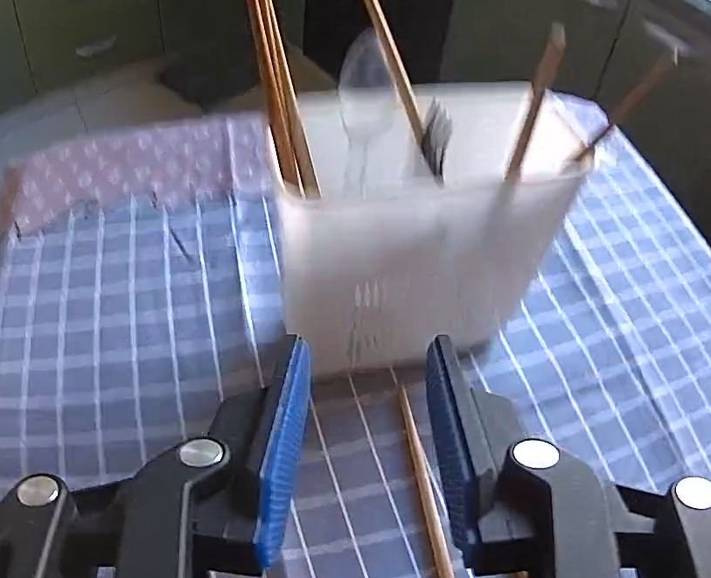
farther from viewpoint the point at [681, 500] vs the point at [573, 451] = the point at [573, 451]
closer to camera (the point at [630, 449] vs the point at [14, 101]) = the point at [630, 449]
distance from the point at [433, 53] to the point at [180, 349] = 43.8 inches
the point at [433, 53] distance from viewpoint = 47.7 inches
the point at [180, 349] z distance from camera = 13.0 inches
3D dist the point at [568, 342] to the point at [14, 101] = 70.8 inches
